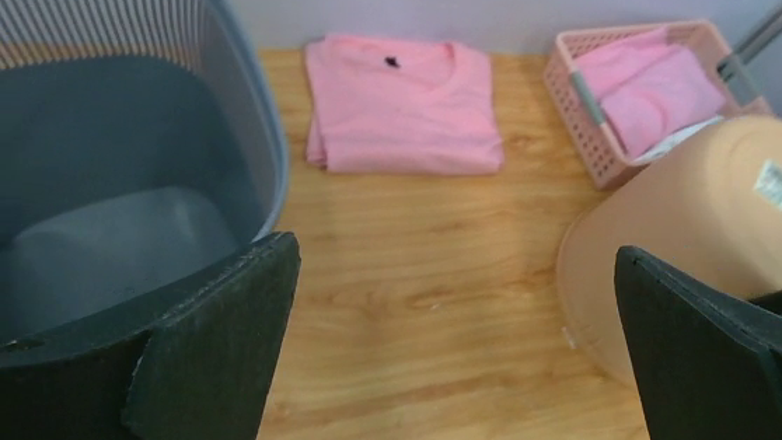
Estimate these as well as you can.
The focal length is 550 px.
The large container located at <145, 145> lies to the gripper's left.
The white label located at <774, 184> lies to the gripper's right.
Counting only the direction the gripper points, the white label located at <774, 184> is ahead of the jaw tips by 226 millimeters.
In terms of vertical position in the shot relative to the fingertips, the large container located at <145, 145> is further up.
